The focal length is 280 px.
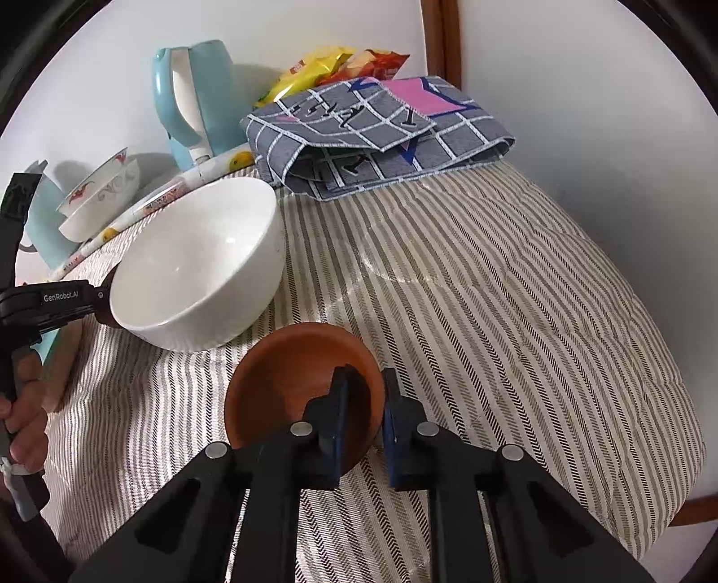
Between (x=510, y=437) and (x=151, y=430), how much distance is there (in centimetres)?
21.0

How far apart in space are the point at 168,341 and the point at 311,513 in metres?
0.106

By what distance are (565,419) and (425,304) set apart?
0.346ft

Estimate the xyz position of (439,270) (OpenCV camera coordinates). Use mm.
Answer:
(48, -23, 171)

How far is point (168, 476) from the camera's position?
0.107 metres

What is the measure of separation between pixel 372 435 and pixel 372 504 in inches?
1.80

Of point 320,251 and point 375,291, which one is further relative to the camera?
point 320,251

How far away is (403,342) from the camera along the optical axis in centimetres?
14.6

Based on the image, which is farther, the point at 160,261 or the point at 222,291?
the point at 160,261

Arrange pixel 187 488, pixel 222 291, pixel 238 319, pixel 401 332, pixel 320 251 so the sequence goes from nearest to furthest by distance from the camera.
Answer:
pixel 187 488 < pixel 222 291 < pixel 238 319 < pixel 401 332 < pixel 320 251

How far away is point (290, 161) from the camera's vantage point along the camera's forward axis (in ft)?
0.597

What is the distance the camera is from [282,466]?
59 millimetres

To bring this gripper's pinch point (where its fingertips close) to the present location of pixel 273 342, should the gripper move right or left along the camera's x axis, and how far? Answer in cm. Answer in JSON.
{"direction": "left", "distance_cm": 4.0}

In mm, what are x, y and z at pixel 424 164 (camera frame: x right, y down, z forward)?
(58, -136, 237)

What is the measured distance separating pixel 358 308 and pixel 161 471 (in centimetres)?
16.1

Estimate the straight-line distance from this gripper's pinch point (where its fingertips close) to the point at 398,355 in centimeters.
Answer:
2.3

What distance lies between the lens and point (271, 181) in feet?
0.797

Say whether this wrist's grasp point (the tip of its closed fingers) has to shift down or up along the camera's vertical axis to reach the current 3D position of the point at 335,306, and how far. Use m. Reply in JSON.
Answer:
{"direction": "up", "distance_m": 0.036}

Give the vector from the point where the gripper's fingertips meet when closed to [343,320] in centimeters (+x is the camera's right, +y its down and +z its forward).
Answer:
(-1.3, -2.8, 2.8)

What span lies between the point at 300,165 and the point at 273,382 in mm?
191

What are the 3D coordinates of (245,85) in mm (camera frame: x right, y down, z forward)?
(-212, -392, 340)

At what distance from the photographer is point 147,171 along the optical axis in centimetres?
38.2

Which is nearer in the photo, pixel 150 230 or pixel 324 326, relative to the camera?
pixel 324 326

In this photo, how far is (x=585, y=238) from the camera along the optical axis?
18.0 cm

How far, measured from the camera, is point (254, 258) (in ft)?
0.372

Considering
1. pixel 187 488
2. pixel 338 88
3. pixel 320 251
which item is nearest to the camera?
pixel 187 488

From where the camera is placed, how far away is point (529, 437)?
0.352 feet
